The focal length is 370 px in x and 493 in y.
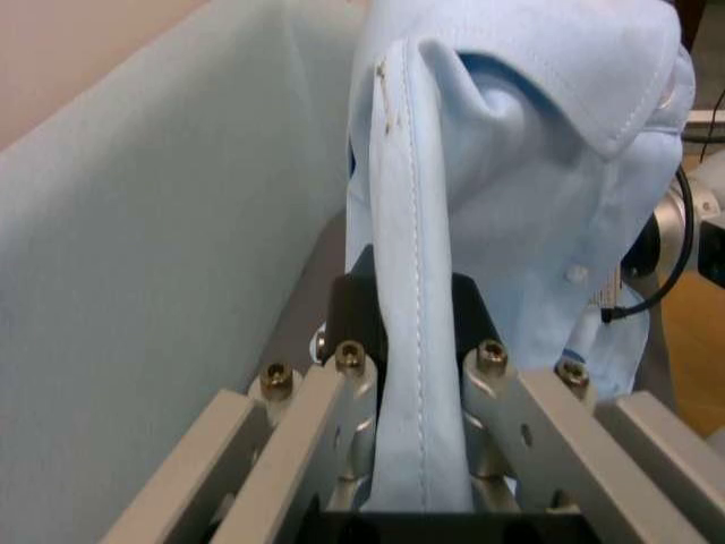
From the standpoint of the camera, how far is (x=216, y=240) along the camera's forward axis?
0.559 metres

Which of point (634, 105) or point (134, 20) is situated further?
point (134, 20)

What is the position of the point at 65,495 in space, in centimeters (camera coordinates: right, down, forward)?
(-31.4, 17.6, 38.6)

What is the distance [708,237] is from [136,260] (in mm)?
610

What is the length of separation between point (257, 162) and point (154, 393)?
0.320 m

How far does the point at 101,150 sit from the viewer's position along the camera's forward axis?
422 mm

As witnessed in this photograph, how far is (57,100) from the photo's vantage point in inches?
18.99

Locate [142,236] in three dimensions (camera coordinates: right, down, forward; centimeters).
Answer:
(-27.3, -3.6, 45.7)

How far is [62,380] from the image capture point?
0.384m

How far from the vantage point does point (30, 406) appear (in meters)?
0.360

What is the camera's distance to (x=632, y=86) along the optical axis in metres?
0.112

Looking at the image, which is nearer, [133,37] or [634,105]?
[634,105]

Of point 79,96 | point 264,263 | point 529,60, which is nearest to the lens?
point 529,60

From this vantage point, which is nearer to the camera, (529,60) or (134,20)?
(529,60)

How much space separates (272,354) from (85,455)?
29.5 centimetres

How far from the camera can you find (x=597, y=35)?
0.353ft

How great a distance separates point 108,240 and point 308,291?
361 mm

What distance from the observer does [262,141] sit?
642mm

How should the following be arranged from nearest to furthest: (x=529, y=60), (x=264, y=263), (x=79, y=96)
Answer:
(x=529, y=60) → (x=79, y=96) → (x=264, y=263)

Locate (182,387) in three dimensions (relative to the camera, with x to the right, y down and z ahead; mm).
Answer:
(-248, 118, 511)

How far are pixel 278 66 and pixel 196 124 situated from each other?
0.212 metres

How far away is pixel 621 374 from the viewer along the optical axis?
1.419 feet

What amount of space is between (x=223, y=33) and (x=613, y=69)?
1.994 feet
